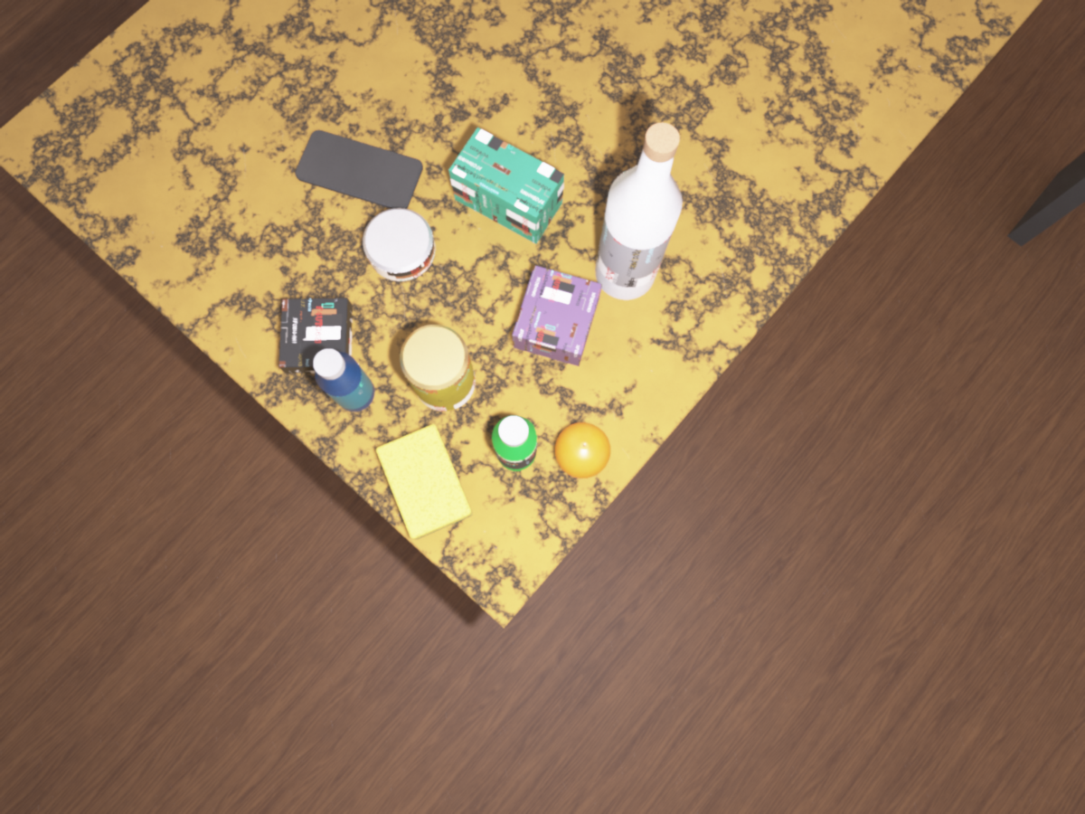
The nearer to the camera, of the bottle seen at <514, 442> and the can seen at <399, 244>, is the bottle.
Relative to the camera, the box seen at <313, 331> sits at a depth of 0.946 m.
Along the viewing axis, pixel <1075, 531> lies beyond pixel <673, 366> by 0.604 m.
Of the two, pixel <258, 414> and pixel <519, 183>, the one nearest the camera is pixel <519, 183>.
